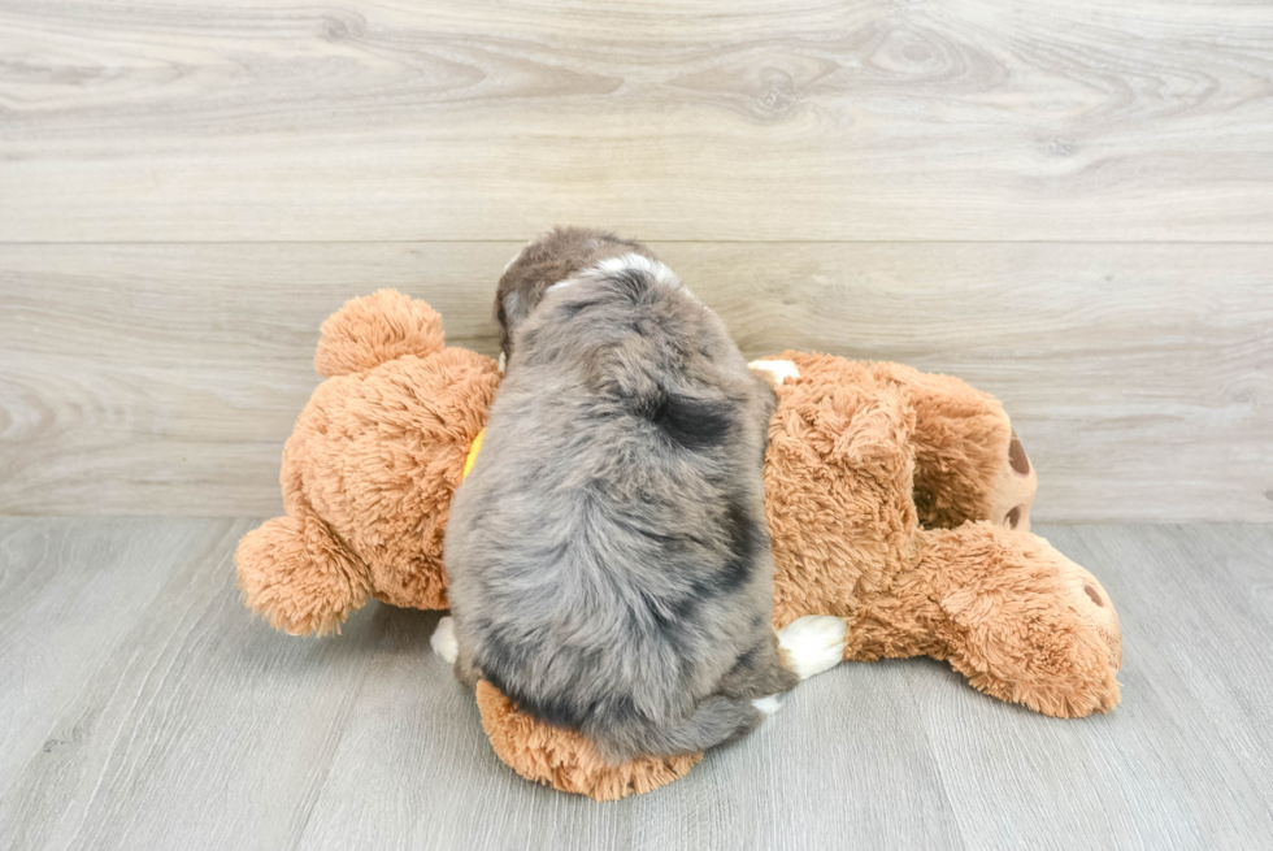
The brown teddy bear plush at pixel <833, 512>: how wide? approximately 24.6 cm
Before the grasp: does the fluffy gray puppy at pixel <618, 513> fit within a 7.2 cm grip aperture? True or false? false
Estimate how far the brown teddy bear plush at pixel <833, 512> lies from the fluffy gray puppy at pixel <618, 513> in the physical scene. approximately 14.5 cm
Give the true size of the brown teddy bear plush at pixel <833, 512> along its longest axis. approximately 47.5 cm
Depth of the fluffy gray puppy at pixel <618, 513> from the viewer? approximately 52.8 cm
